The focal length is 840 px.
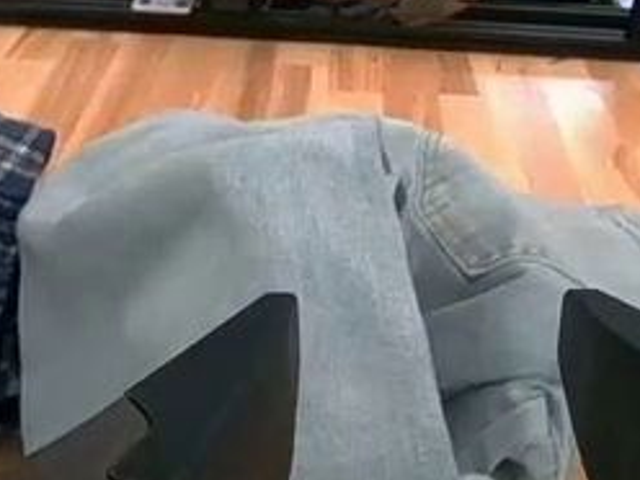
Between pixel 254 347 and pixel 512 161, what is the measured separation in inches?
20.44

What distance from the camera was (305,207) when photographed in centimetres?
25.8

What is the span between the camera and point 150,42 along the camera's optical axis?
71.1 centimetres

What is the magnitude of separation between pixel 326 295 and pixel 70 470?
0.175 meters

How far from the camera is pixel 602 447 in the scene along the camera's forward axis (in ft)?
0.304

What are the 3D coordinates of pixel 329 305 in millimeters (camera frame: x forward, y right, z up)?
(235, 3, -18)

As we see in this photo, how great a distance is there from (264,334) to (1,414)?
0.314 m

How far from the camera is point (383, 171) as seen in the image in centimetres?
26.8

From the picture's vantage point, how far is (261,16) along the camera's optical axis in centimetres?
71.7

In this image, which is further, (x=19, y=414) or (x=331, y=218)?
(x=19, y=414)

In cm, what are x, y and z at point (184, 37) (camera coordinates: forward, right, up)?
(72.2, -11.8, 17.7)

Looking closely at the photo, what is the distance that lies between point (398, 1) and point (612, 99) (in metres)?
0.194

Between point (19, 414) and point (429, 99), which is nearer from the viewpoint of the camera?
point (19, 414)

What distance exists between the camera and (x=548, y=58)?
2.330 feet

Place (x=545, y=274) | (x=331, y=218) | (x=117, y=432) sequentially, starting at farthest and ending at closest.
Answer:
1. (x=545, y=274)
2. (x=331, y=218)
3. (x=117, y=432)

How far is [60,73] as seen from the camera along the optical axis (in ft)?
2.179

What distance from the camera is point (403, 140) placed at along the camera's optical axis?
0.419 meters

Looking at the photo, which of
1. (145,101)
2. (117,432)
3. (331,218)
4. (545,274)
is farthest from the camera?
(145,101)

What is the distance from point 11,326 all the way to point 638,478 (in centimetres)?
33.6

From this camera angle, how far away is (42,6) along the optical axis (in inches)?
28.82

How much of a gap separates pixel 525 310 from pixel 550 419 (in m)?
0.044

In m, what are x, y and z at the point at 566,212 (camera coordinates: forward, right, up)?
(0.455, 0.135, 0.015)

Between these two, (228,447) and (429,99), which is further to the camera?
(429,99)
